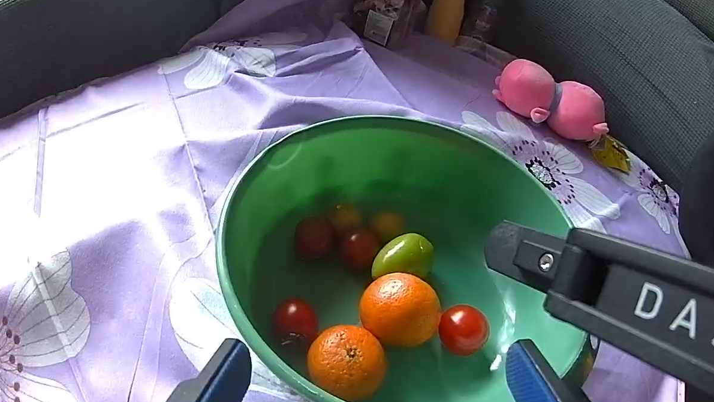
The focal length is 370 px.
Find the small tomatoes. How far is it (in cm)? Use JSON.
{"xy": [463, 329], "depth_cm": 20.9}
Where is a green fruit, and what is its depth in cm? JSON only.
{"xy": [403, 255], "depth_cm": 22.5}
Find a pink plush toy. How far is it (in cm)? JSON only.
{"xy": [550, 105], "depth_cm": 46.0}
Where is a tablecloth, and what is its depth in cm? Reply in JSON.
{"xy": [83, 189], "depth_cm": 23.8}
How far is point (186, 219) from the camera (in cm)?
24.0
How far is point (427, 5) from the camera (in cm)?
59.0
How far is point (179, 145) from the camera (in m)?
0.276
